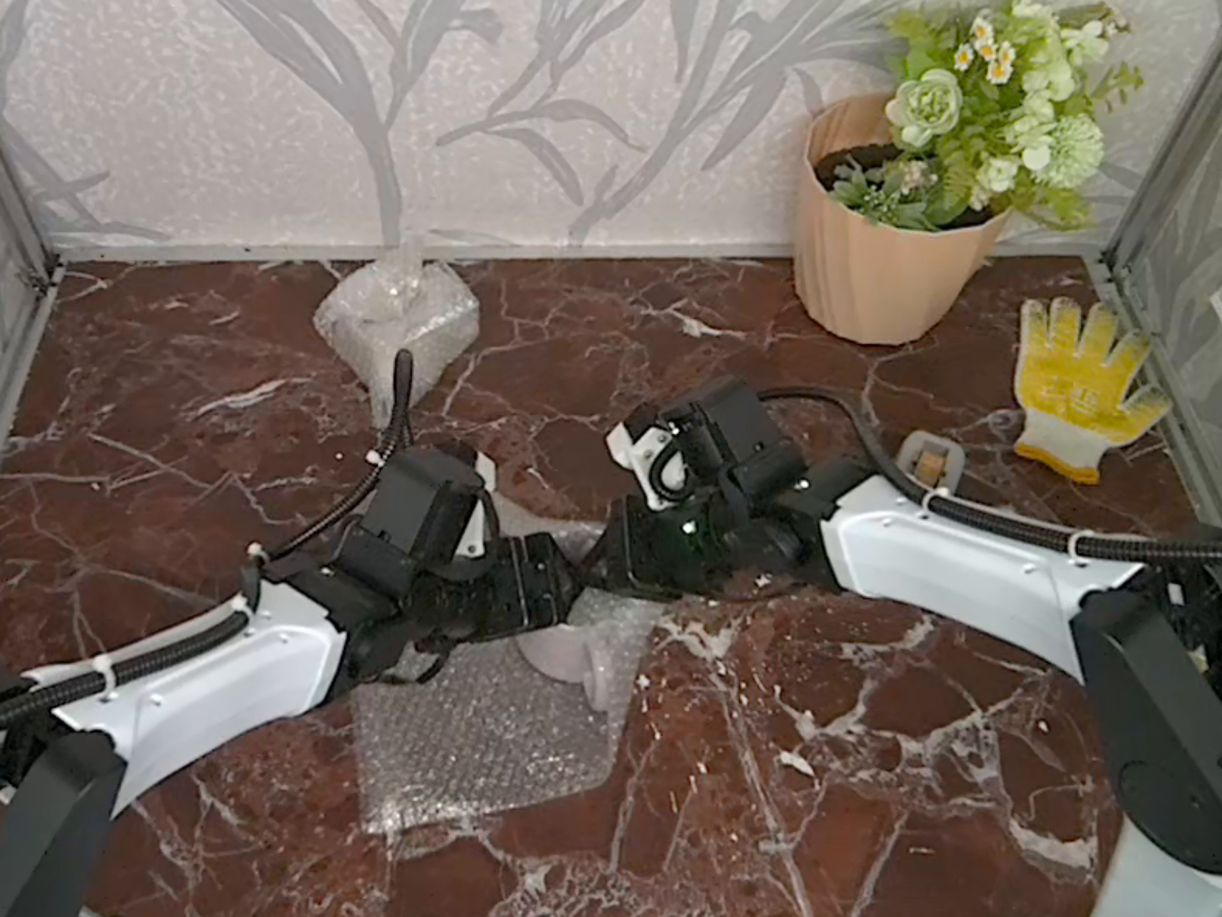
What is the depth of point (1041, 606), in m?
0.537
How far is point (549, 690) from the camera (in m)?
0.919
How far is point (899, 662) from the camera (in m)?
0.940
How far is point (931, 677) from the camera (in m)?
0.933
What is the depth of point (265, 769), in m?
0.885
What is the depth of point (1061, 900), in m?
0.824
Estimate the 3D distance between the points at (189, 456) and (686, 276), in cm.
53.9
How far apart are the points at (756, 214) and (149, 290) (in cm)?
65.8
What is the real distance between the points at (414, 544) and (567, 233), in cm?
62.2
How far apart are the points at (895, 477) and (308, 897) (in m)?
0.518
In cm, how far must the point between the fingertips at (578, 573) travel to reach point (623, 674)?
8.8
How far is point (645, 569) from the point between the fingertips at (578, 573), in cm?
10.5
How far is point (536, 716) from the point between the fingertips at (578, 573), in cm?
11.9
